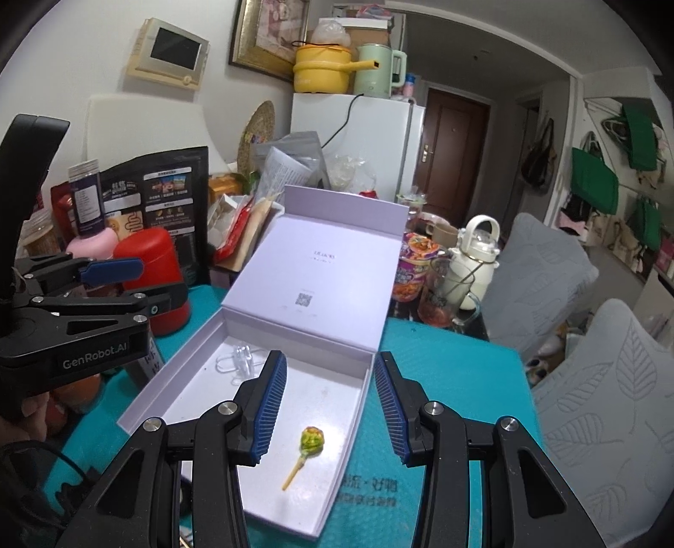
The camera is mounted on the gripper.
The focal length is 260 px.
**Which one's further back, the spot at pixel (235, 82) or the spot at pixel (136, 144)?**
The spot at pixel (235, 82) is farther.

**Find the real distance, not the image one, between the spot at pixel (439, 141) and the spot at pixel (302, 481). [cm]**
It's about 395.1 centimetres.

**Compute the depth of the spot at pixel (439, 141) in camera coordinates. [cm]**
About 319.8 centimetres.

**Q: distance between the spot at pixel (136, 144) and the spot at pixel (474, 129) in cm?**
It's about 391.1 centimetres.

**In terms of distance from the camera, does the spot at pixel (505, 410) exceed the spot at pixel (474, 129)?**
no

